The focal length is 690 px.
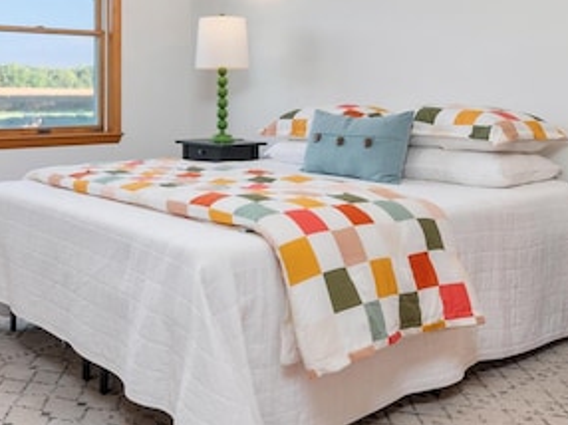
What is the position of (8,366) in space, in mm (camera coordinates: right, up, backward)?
(-1004, -558, -2507)

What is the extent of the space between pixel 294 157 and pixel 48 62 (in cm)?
187

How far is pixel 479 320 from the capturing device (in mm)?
2279

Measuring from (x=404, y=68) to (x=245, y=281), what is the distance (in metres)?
2.28

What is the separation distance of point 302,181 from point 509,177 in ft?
2.77

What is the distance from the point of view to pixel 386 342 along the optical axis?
200 centimetres

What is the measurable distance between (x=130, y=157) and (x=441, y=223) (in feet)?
9.43

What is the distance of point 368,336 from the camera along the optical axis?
6.40ft

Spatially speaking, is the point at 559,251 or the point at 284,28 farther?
the point at 284,28

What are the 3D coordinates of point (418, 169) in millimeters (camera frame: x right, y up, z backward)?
(567, 197, -3108)

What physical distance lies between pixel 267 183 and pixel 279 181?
8 cm

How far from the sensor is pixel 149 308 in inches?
72.5

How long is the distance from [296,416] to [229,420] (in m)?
0.29

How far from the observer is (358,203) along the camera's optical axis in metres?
2.19

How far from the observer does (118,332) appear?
1993 millimetres

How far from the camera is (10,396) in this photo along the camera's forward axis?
2281mm

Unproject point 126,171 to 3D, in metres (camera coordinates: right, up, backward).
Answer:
(-0.65, 0.16, -2.77)

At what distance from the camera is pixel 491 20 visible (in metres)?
3.34

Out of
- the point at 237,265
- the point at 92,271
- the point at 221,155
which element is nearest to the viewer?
the point at 237,265

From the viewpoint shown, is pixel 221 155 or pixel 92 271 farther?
pixel 221 155

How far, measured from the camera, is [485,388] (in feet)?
8.48

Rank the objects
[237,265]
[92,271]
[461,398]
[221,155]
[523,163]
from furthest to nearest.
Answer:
1. [221,155]
2. [523,163]
3. [461,398]
4. [92,271]
5. [237,265]

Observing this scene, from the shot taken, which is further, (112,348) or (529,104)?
(529,104)
